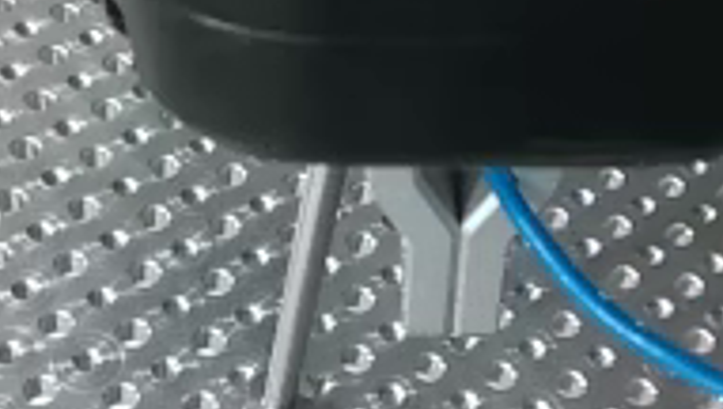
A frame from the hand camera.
The distance between the lens and pixel [369, 331] is 318 millimeters.
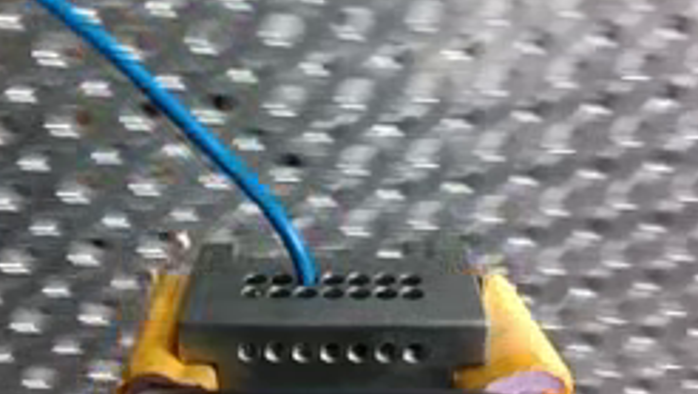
The distance between the lens and the connector at [333, 313] is 115 millimeters.
